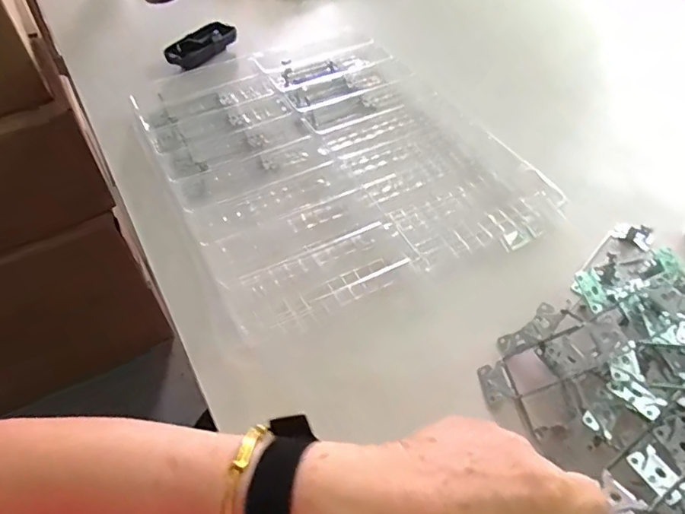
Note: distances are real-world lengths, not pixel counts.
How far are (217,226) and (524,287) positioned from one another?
30.2 centimetres

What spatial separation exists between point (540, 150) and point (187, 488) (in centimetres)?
54.8

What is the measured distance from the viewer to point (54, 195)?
944mm

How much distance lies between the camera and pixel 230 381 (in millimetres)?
435

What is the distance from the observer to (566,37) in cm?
79.8

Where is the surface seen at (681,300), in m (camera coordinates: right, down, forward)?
(0.251, 0.032, 0.389)

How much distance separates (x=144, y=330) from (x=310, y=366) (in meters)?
0.88

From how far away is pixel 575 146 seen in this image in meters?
0.66

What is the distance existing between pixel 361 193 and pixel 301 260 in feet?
0.36

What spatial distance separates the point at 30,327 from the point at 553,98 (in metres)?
1.04

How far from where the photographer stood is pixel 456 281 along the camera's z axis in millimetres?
472

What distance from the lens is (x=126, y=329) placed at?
3.853ft

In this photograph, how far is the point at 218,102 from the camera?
677 mm

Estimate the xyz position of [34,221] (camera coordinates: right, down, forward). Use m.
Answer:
(-0.559, -0.064, 0.954)

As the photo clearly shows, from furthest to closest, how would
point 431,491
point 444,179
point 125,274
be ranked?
point 125,274
point 444,179
point 431,491

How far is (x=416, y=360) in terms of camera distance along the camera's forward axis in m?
0.43

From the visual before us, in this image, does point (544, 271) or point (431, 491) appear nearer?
point (431, 491)

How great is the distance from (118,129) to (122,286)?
1.713 feet

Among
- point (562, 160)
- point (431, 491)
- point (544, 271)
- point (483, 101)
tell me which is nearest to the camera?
point (431, 491)

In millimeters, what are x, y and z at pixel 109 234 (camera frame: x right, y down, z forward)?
(-455, -44, 1025)

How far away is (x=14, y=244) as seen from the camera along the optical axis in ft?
3.15

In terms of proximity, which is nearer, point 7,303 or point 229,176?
point 229,176

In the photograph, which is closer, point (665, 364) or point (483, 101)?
point (665, 364)
